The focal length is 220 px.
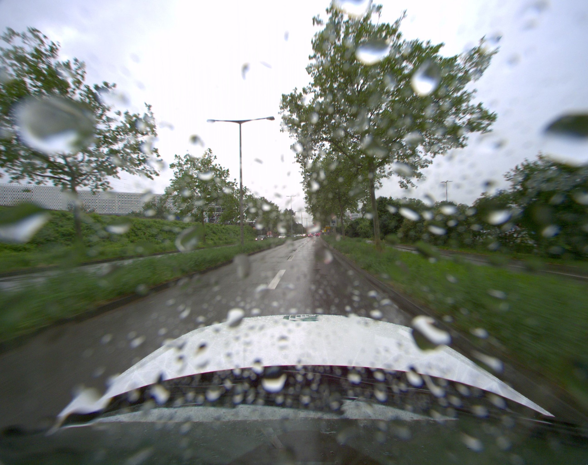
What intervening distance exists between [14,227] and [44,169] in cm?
1510

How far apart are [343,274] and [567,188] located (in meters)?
10.4

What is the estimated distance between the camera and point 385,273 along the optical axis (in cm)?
633

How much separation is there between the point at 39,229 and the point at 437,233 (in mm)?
41529

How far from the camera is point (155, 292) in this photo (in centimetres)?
585

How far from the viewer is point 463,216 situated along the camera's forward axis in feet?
51.0

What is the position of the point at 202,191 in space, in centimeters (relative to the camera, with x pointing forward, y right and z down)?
(2764, -1198, -492)

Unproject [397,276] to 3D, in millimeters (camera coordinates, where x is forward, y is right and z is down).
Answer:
(5709, 2581, 1168)

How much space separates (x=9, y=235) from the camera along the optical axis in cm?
2127

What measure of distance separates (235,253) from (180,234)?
39.4 meters

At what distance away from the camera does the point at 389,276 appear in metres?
6.18

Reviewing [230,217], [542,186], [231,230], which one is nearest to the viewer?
[542,186]

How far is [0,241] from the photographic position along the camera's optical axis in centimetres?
1987

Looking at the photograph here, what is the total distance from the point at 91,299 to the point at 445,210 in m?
22.2

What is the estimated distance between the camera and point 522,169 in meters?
11.2

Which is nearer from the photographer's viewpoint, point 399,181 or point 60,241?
point 399,181

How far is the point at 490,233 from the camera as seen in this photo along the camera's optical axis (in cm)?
1372

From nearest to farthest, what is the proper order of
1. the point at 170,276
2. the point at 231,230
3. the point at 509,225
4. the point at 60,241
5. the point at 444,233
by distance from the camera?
1. the point at 170,276
2. the point at 509,225
3. the point at 444,233
4. the point at 60,241
5. the point at 231,230

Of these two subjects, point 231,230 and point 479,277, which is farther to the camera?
point 231,230

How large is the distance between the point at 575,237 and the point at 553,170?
304 centimetres

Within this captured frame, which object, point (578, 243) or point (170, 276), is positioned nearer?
point (170, 276)

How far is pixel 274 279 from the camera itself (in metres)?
7.21

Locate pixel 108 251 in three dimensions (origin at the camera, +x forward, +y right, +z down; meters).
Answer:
(14.45, -12.46, 1.34)
